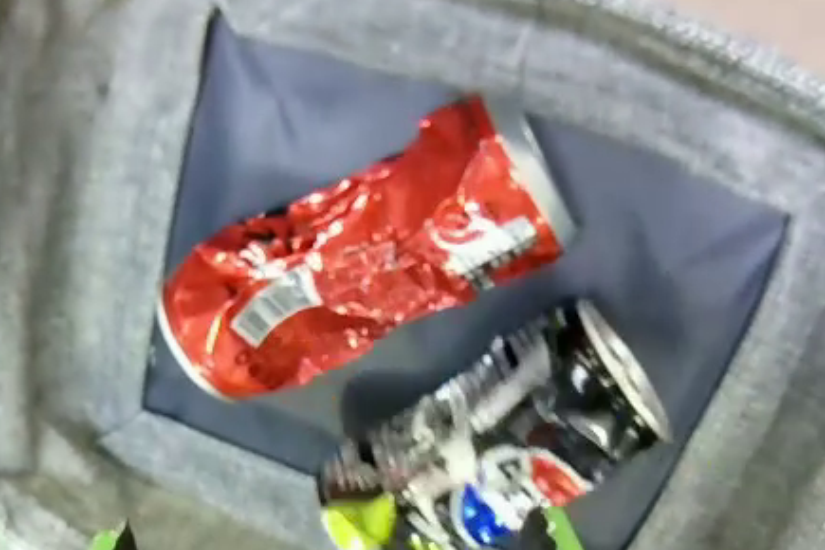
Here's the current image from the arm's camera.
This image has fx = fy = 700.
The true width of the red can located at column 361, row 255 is 1.8 inches.
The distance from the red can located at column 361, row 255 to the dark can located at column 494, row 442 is 2.7 inches.
